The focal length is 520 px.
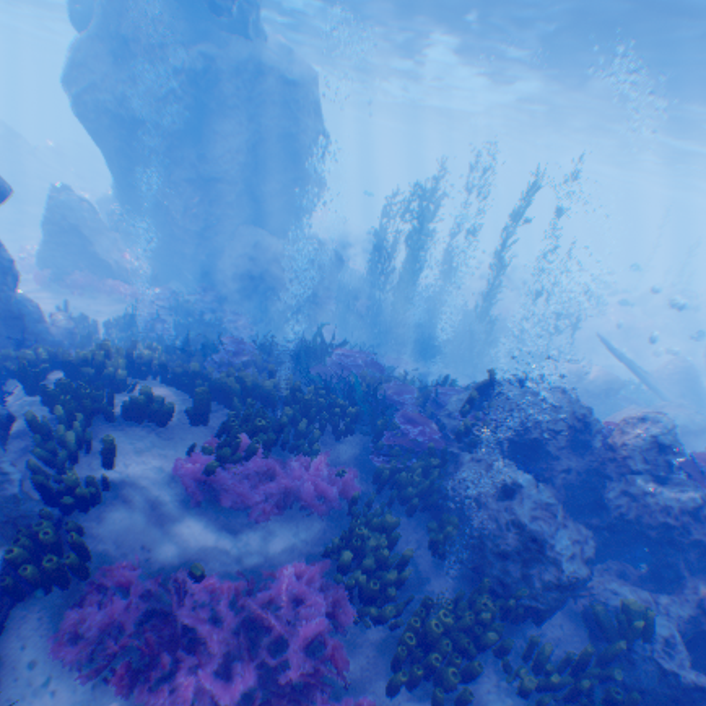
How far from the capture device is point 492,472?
8.30 meters

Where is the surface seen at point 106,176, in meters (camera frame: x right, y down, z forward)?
(-21.44, -14.97, 47.09)

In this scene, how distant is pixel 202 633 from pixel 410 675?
261cm

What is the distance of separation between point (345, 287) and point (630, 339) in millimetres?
21409

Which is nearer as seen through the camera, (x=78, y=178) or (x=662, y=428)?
(x=662, y=428)

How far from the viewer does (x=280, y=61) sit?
21418 millimetres

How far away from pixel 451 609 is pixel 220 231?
19.1m

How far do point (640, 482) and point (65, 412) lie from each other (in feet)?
30.3

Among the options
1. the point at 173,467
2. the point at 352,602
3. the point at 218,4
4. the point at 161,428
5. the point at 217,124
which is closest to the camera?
the point at 352,602

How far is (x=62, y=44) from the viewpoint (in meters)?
62.3

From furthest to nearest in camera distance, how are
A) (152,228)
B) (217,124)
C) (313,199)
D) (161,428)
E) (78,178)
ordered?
(78,178) → (313,199) → (152,228) → (217,124) → (161,428)

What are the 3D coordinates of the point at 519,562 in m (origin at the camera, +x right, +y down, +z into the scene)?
(2.41, 3.04, 7.24)

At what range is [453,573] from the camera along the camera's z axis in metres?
7.86

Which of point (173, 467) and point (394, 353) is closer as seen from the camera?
point (173, 467)

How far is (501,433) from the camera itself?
9716mm

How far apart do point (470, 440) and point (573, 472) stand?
1960mm

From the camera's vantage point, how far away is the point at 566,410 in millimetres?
9648

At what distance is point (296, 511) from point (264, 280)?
15456mm

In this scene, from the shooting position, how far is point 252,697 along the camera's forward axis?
5822mm

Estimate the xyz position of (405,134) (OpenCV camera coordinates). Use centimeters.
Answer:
(655, -2678, 6908)

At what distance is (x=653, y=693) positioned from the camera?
21.4ft

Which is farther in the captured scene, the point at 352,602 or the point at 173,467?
the point at 173,467

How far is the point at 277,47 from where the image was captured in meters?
22.1
